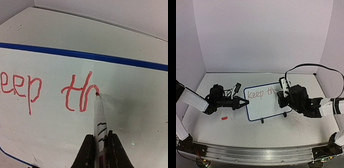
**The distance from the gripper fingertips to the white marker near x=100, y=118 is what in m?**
0.020 meters

